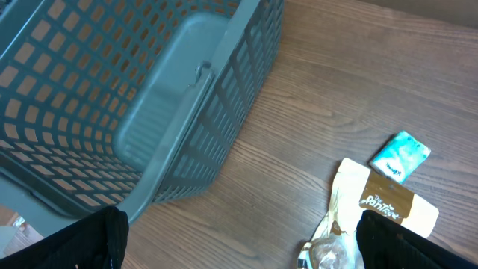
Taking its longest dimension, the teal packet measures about 7 centimeters.
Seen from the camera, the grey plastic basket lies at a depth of 47 centimeters.
